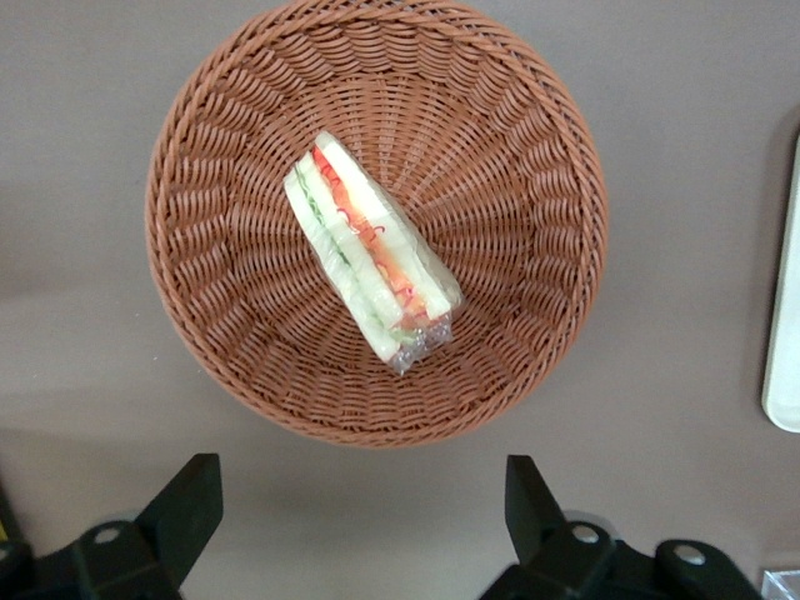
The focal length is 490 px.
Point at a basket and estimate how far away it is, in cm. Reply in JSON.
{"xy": [525, 136], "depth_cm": 31.2}
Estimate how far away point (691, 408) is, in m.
0.406
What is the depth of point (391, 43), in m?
0.287
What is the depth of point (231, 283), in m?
0.358
